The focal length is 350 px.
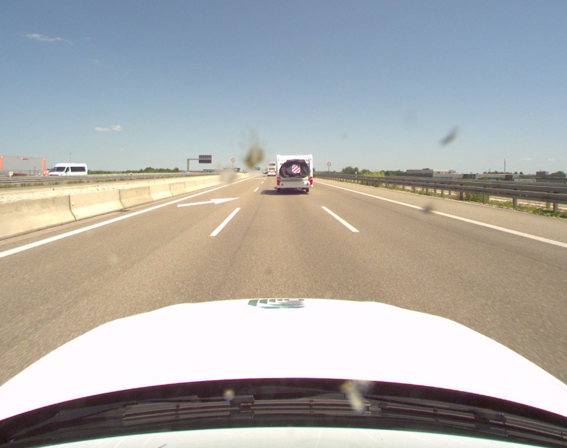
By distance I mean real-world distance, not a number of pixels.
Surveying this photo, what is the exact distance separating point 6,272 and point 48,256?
909 millimetres

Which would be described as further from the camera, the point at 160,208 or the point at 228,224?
the point at 160,208

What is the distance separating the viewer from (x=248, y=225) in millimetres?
9699

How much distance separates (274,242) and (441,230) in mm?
4235

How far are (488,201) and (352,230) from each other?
11.9 meters

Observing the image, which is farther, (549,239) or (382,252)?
(549,239)

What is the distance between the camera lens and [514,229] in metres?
9.02

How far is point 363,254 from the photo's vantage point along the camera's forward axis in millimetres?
6479

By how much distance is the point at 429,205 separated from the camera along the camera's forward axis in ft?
49.1

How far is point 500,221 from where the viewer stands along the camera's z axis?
10403mm

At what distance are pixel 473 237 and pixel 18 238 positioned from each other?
1048cm

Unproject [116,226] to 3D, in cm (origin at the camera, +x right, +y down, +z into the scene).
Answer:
(-472, 6, 975)

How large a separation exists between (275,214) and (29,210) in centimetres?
714

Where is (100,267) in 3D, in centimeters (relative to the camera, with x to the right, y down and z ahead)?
(-291, 65, 557)

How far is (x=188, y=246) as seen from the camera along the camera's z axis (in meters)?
7.17

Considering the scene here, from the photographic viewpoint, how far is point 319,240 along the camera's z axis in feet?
24.9

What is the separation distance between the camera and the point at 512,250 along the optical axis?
22.1 ft

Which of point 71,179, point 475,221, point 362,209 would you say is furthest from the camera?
point 71,179

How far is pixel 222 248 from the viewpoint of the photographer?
707cm

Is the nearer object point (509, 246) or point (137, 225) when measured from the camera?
point (509, 246)

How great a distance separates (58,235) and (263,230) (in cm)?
499

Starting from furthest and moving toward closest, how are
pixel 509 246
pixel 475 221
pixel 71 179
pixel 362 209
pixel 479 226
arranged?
pixel 71 179, pixel 362 209, pixel 475 221, pixel 479 226, pixel 509 246

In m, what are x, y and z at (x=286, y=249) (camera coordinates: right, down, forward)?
(0.05, 0.46, 6.83)
